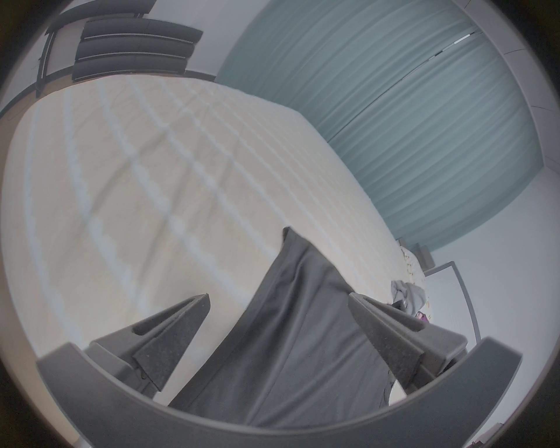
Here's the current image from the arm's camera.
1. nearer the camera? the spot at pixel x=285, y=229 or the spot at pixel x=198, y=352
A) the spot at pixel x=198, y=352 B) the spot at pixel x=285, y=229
A
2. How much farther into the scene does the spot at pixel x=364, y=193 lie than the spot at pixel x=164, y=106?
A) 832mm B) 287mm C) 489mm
A
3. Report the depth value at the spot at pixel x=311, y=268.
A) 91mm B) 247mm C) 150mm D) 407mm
B
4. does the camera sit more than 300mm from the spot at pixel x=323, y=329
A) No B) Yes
A
